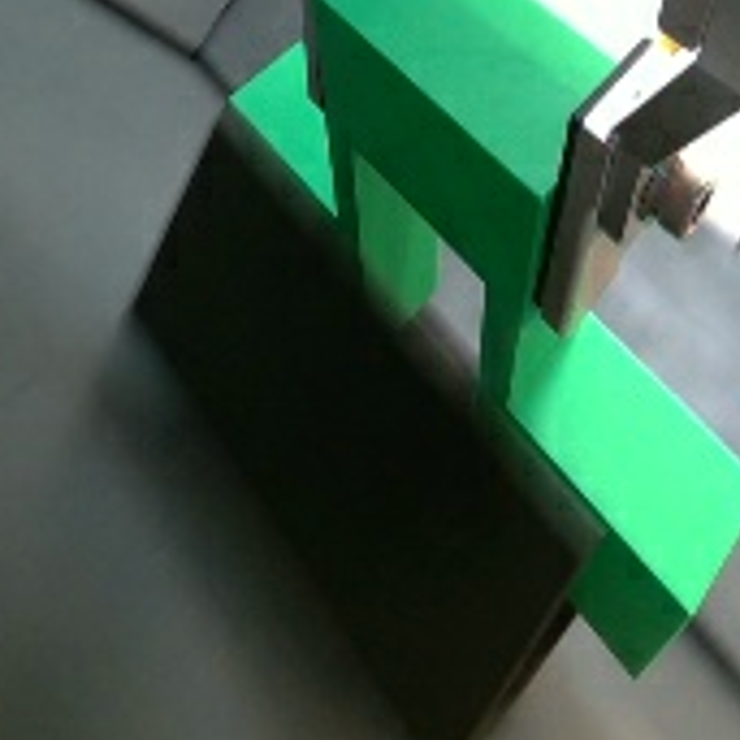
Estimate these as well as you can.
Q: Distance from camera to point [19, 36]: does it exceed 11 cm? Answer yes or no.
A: yes
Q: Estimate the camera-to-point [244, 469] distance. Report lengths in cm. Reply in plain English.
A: Roughly 16.3 cm.
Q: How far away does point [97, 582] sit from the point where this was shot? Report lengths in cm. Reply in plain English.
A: That's 11.5 cm.
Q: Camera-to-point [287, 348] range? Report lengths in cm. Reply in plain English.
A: Approximately 15.9 cm.
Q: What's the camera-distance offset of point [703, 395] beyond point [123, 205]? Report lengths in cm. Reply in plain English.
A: Approximately 14.7 cm.
